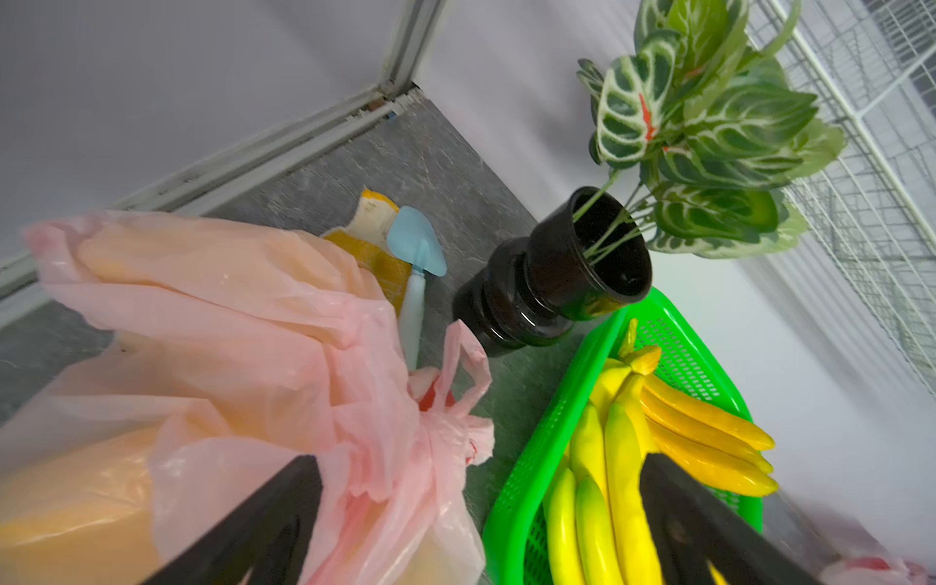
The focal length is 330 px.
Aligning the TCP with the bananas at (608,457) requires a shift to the right.
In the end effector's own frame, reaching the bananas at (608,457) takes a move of 12.0 cm to the right, 16.8 cm down and 13.4 cm forward.
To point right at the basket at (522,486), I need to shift 3.8 cm to the right and 14.7 cm down.
